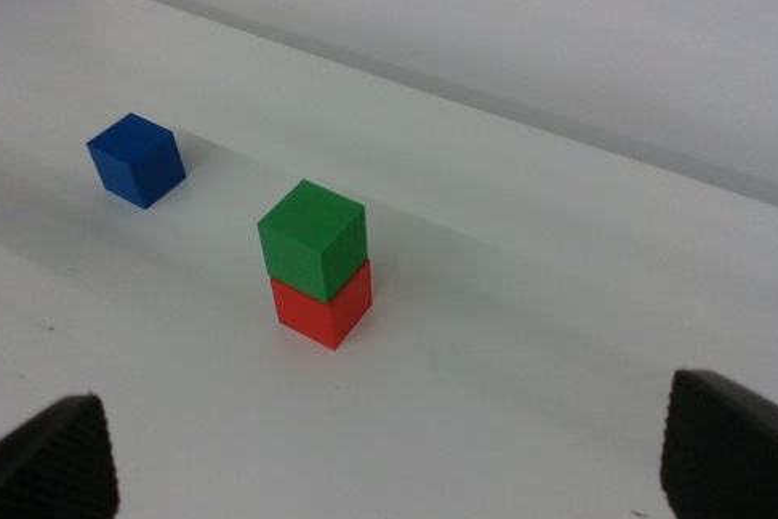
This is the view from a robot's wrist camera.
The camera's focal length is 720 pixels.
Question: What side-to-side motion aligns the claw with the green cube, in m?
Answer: Left 0.036 metres.

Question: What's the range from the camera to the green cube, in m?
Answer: 0.447 metres.

